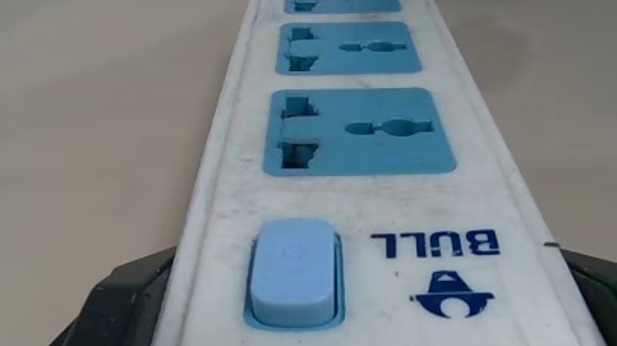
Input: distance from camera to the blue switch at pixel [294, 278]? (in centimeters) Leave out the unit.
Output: 7.5
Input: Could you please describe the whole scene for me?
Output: A white power strip with blue socket panels and a blue button stretches away from the camera across a plain beige surface. Dark lettering and a small logo are printed beside the button, upside down from this view. Black gripper parts are visible at the lower left and right edges.
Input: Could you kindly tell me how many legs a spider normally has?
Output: Eight legs.
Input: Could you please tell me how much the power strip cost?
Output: I can't tell its price from the photo.
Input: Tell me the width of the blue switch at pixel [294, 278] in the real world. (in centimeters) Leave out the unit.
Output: 1.2
